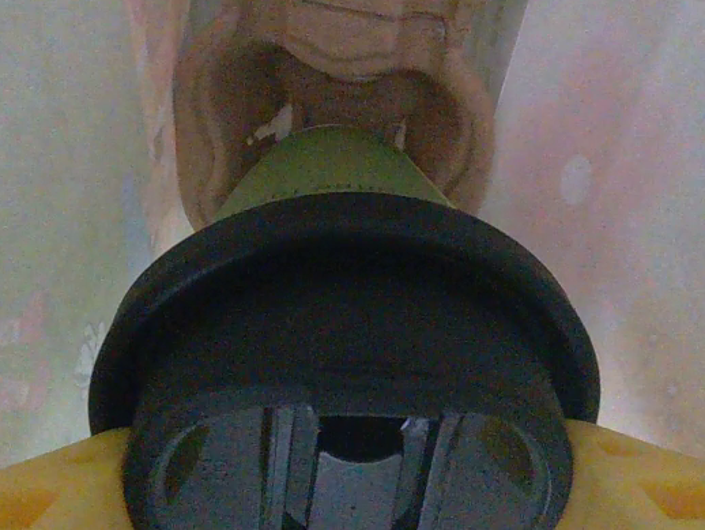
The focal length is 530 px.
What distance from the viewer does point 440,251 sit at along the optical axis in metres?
0.087

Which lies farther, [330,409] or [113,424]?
[113,424]

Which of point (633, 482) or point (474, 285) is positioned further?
point (474, 285)

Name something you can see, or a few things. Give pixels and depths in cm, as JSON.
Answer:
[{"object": "takeout coffee", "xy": [340, 320], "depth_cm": 7.9}]

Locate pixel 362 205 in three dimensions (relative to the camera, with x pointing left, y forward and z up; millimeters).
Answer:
(-2, 88, 10)

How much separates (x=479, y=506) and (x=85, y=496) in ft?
0.187

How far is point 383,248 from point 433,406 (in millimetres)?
27

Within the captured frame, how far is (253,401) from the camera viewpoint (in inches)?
2.87

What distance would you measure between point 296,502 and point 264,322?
3.0 centimetres

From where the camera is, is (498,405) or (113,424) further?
(113,424)

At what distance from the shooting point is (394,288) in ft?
0.279

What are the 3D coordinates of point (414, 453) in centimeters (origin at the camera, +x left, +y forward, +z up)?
(-0.9, 8.1, -2.8)

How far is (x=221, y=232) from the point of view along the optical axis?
0.283 feet

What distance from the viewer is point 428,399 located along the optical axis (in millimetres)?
72

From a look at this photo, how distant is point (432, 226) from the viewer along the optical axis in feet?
0.282

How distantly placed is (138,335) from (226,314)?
16 mm

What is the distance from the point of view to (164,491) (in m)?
0.079

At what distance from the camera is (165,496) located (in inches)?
3.12
